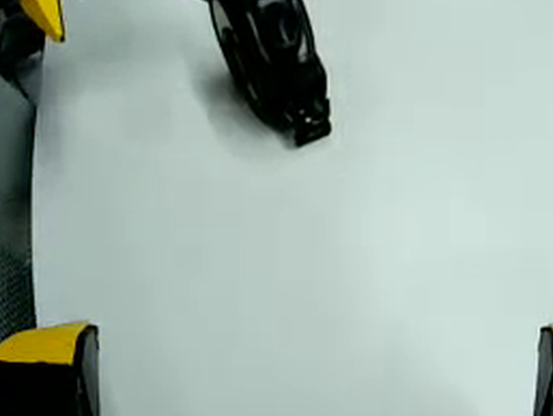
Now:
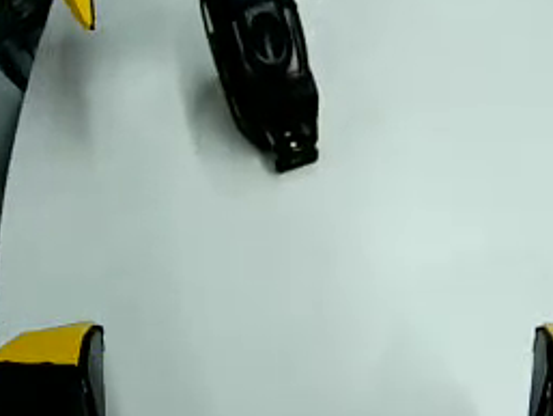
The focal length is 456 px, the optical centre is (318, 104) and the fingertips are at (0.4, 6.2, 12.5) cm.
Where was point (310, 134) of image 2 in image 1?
[323, 110]
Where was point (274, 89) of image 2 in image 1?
[287, 72]
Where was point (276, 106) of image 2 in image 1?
[290, 87]
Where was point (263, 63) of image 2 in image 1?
[278, 47]
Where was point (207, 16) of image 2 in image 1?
[219, 11]
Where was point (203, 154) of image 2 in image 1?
[223, 137]
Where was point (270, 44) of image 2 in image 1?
[284, 29]
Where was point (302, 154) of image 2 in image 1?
[318, 127]
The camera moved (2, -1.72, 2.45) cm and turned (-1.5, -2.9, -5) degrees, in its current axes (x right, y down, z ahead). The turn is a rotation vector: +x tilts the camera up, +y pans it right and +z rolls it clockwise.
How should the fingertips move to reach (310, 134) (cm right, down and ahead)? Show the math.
In image 1: (323, 110)
Lens distortion: small
Corrected for the turn = (323, 110) rotated by (1.5, 2.9, 5) degrees = (346, 99)
Parallax in x = 346 - 310 = 36 px
Pixels from centre = 346 - 318 = 28 px
Depth = (focal length · move right - pixels from centre · move ahead) / parallax = (456 · 2 - 28 · 2.45) / 36 = (912 - 68.6) / 36 = 843.4 / 36 = 23.4 cm
Right of the camera = (x - centre x) · depth / focal length = (310 - 318) · 23.4 / 456 = -0.4 cm
Down from the camera = (y - centre y) · depth / focal length = (134 - 104) · 23.4 / 456 = 1.5 cm
From the fingertips = (right, down, depth) - fingertips = (-0.4, 1.5, 23.4) - (0.4, 6.2, 12.5) = (-0.8, -4.7, 10.9) cm
Would closing now pinch that exact spot? no
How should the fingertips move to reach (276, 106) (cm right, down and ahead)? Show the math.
In image 1: (290, 87)
Lens distortion: small
Corrected for the turn = (290, 87) rotated by (1.5, 2.9, 5) degrees = (315, 74)
Parallax in x = 315 - 276 = 39 px
Pixels from centre = 315 - 318 = -3 px
Depth = (focal length · move right - pixels from centre · move ahead) / parallax = (456 · 2 - (-3) · 2.45) / 39 = (912 - (-7.35)) / 39 = 919.35 / 39 = 23.6 cm
Right of the camera = (x - centre x) · depth / focal length = (276 - 318) · 23.6 / 456 = -2.2 cm
Down from the camera = (y - centre y) · depth / focal length = (106 - 104) · 23.6 / 456 = 0.1 cm
From the fingertips = (right, down, depth) - fingertips = (-2.2, 0.1, 23.6) - (0.4, 6.2, 12.5) = (-2.6, -6.1, 11.1) cm
Would closing now pinch that exact spot? no
